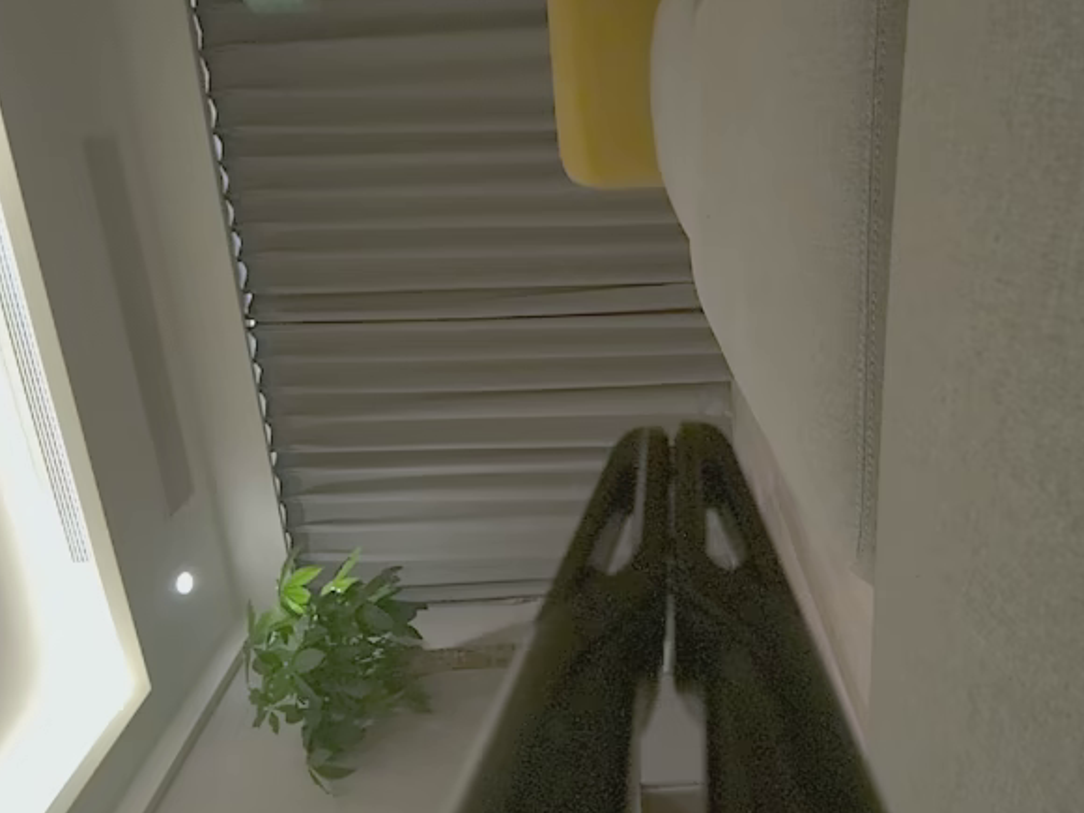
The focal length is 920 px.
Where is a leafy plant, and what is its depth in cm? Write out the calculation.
Pixel: (335, 653)
Opposite edges: (252, 723), (401, 598)
Span in the image = sqrt((401 - 252)^2 + (723 - 598)^2) = 194 px
Real span ≈ 72.1 cm
Distance = focal length * real span / span in the image = 920 * 72.1 / 194 = 341.9 cm
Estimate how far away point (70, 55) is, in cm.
310.7
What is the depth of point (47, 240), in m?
3.02
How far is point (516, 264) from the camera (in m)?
3.81
